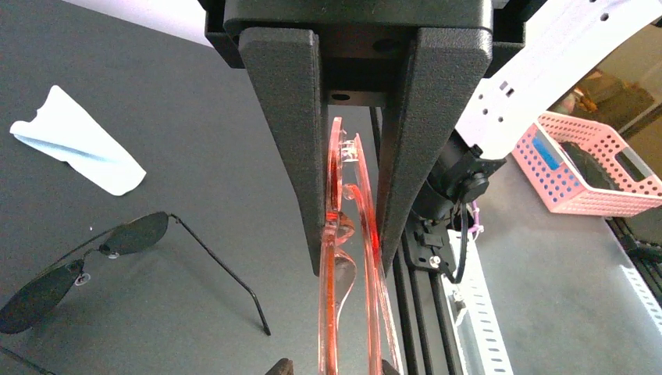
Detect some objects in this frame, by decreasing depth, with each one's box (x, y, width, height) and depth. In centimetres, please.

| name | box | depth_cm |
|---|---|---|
| pink plastic basket | [513, 112, 149, 105] | 60.5 |
| white tissue | [10, 86, 136, 110] | 36.8 |
| black sunglasses | [0, 212, 271, 162] | 24.7 |

